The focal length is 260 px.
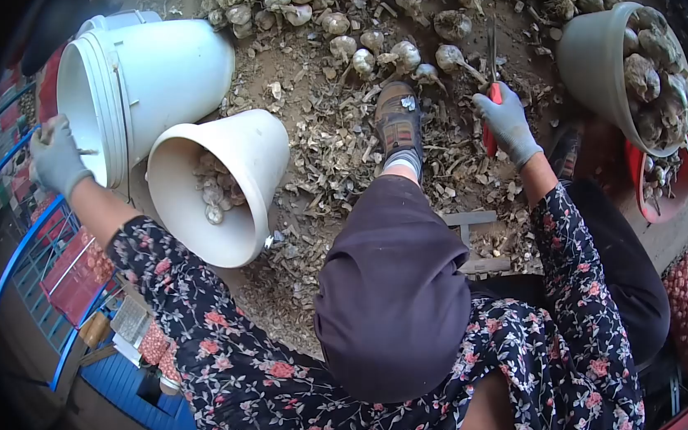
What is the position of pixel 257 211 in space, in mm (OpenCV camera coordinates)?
(-141, -7, 397)

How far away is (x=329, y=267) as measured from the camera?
203 millimetres

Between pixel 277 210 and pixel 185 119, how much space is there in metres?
0.384

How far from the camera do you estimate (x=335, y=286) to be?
0.176 metres

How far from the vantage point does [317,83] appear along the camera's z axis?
47.5 centimetres

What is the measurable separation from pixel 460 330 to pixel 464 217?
477 mm

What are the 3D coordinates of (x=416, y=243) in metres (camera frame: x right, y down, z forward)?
(0.054, 0.021, 0.181)

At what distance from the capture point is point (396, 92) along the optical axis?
43.7 centimetres

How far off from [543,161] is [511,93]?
11.0 centimetres

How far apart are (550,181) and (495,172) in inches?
10.47

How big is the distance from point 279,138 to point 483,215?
51.7 cm

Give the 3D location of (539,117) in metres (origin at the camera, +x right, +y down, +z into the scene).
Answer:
(0.406, -0.211, 0.388)

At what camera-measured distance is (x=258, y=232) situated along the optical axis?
16.79 inches

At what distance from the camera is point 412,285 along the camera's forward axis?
14.8 cm

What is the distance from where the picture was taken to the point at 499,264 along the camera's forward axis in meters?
0.427

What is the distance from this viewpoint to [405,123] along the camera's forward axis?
448 millimetres

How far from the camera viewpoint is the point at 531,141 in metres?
0.264

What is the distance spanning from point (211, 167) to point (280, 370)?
48.8cm
